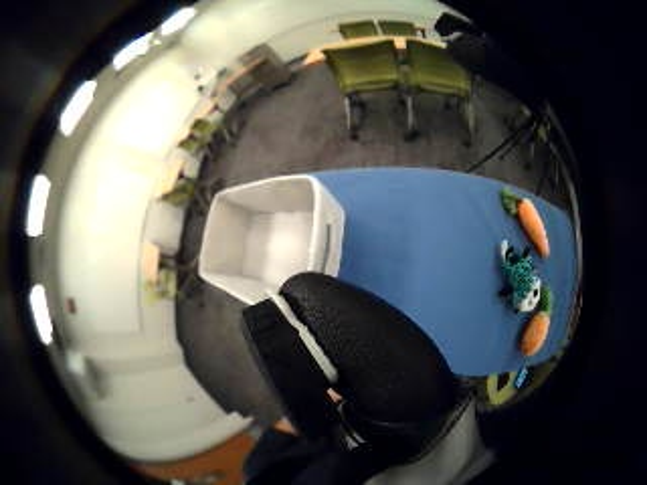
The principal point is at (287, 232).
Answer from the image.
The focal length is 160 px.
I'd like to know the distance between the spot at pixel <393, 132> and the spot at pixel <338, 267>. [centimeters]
In the real scene, the spot at pixel <393, 132> and the spot at pixel <338, 267> are separated by 141.3 centimeters, point to point.
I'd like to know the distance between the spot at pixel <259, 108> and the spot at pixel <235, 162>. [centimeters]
In the real scene, the spot at pixel <259, 108> and the spot at pixel <235, 162> are separated by 125.1 centimeters, point to point.
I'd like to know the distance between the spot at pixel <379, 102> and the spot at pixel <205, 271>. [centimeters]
In the real scene, the spot at pixel <379, 102> and the spot at pixel <205, 271> are separated by 202.2 centimeters, point to point.
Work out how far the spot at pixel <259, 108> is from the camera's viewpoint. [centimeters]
In camera coordinates, the spot at pixel <259, 108> has a depth of 231.3 centimeters.
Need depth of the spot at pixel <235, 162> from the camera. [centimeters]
From the viewpoint of this photo, the spot at pixel <235, 162> is 212.3 centimeters away.
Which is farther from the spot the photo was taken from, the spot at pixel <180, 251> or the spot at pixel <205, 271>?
Of the spot at pixel <180, 251> and the spot at pixel <205, 271>, the one with the larger depth is the spot at pixel <180, 251>.
